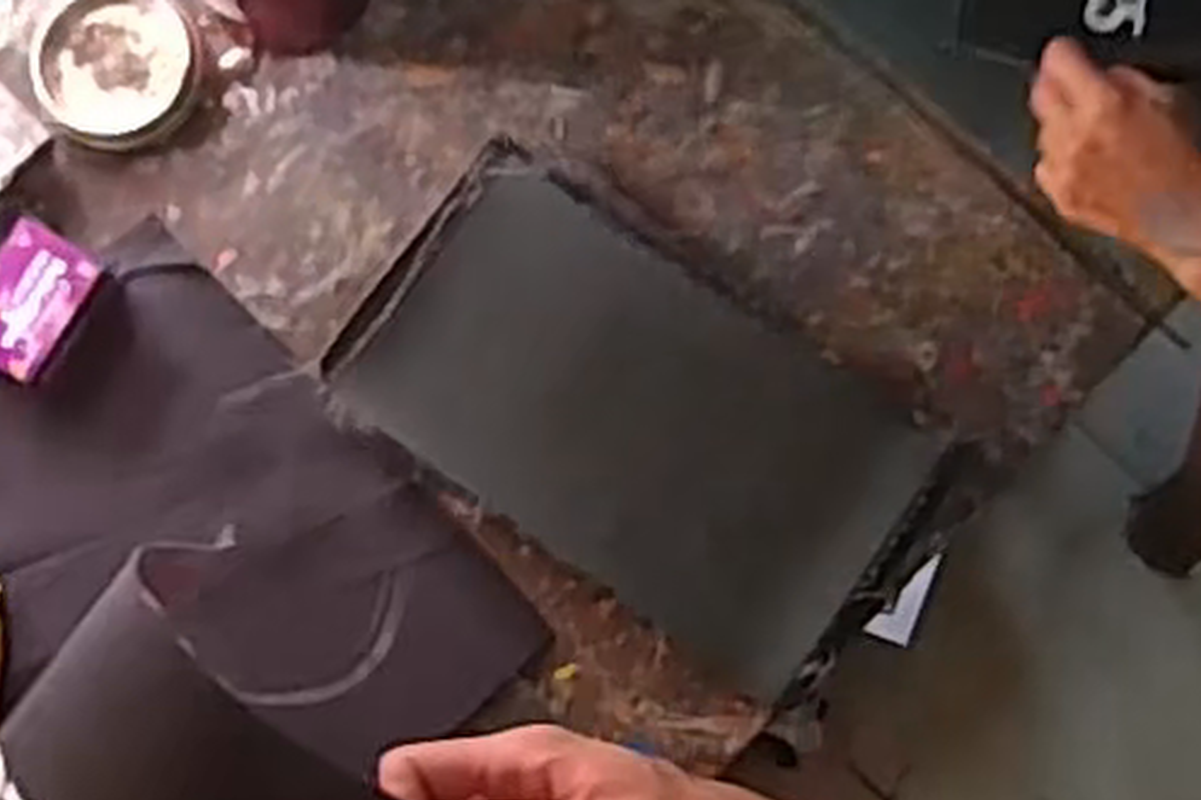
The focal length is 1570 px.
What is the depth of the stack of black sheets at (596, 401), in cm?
91.3
